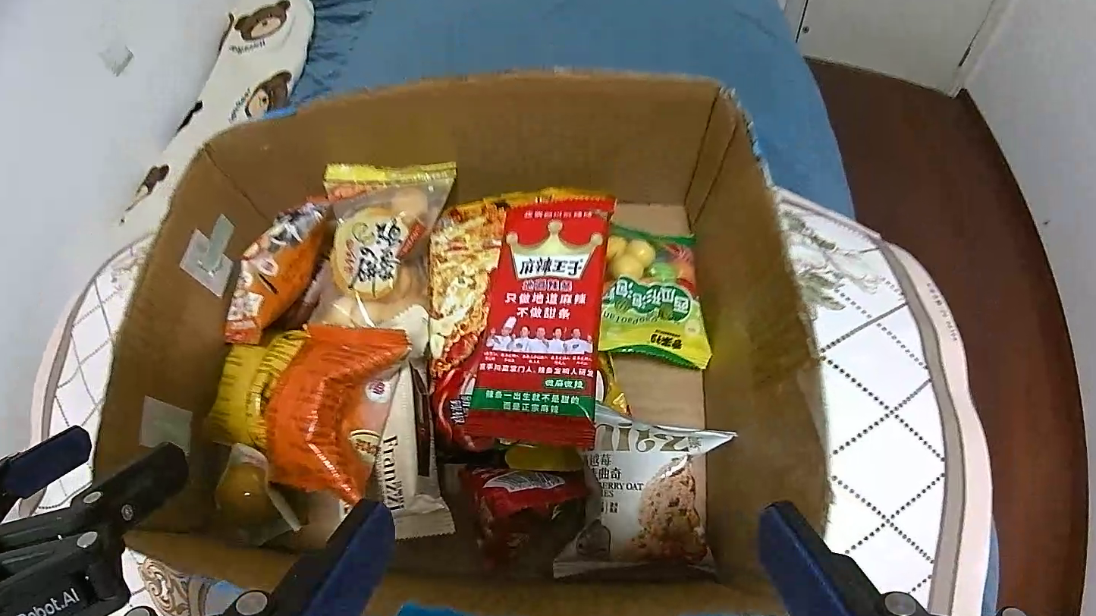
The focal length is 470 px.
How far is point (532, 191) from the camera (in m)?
0.313
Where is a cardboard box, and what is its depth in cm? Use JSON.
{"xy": [663, 143], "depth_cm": 27.4}
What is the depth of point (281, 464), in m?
0.220
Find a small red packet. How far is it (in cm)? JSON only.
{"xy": [537, 369], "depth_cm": 24.9}
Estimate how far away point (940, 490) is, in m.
0.241
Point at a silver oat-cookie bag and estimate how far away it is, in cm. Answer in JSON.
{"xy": [642, 513], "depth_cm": 23.8}
